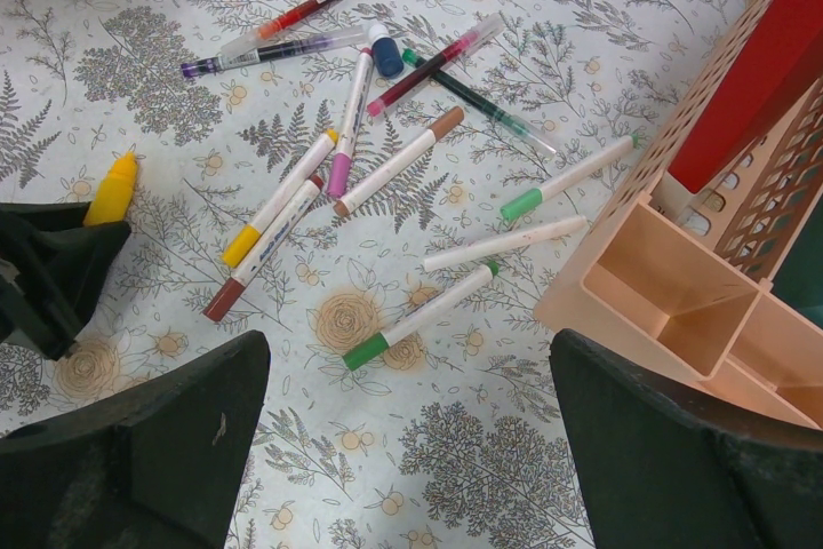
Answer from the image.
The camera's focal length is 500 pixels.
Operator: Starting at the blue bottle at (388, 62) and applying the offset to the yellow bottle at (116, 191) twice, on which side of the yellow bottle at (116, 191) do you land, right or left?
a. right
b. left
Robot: b. left
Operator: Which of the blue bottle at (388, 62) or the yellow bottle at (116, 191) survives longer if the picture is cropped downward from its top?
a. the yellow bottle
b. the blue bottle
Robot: a. the yellow bottle
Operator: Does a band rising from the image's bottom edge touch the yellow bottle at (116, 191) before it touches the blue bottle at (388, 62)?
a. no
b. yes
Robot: b. yes
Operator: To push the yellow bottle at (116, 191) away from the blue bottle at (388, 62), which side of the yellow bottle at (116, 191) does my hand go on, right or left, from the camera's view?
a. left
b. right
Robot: b. right
